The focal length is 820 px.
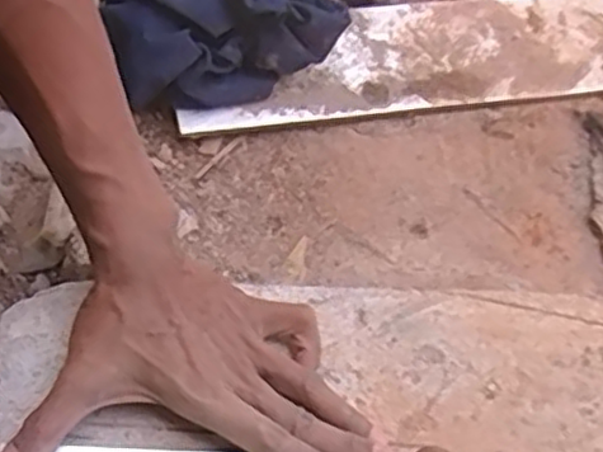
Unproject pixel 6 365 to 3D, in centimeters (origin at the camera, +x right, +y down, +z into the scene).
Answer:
(-16.4, 7.8, 43.6)

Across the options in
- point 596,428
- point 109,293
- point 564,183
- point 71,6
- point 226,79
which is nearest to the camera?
point 71,6

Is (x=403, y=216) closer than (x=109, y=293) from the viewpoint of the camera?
No

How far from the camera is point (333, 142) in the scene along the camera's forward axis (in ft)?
2.17

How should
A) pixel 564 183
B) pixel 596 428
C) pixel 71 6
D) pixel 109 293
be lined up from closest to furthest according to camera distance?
pixel 71 6 < pixel 109 293 < pixel 596 428 < pixel 564 183

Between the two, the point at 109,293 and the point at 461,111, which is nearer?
the point at 109,293

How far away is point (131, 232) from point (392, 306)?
0.17 meters

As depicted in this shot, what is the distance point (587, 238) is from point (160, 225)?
0.37 m

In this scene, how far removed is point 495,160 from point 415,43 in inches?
4.52

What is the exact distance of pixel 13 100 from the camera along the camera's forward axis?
390 mm

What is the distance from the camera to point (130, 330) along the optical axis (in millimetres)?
415

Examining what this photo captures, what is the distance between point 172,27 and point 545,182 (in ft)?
1.03

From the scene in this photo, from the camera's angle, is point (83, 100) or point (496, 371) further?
point (496, 371)

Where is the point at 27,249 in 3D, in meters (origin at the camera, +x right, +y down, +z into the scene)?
(-0.194, 0.016, 0.559)

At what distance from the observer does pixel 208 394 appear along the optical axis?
41.5 centimetres

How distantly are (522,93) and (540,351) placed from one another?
0.27m

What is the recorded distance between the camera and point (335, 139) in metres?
0.66

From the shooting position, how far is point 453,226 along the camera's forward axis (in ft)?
2.12

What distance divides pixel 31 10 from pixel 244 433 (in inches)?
9.11

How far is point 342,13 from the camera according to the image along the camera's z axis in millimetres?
625

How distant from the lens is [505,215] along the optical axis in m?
0.66

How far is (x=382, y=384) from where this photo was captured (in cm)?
47.6

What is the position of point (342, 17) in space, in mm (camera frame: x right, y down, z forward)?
(27, -154, 625)
